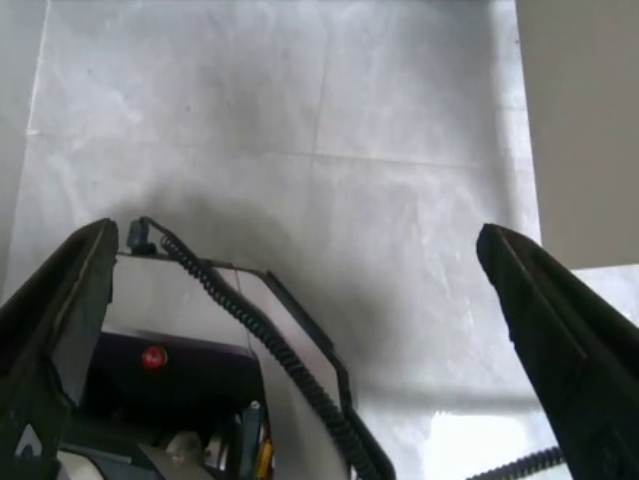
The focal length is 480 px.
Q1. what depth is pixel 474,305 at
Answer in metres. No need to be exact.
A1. Somewhere near 0.75m.

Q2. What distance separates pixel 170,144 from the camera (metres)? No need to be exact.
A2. I'd estimate 0.82m.

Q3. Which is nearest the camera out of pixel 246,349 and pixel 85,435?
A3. pixel 85,435

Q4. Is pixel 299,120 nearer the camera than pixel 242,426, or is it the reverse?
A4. I'd say pixel 242,426.

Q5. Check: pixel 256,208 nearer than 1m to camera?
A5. yes

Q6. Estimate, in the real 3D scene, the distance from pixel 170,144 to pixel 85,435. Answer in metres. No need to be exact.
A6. 0.54m or so.

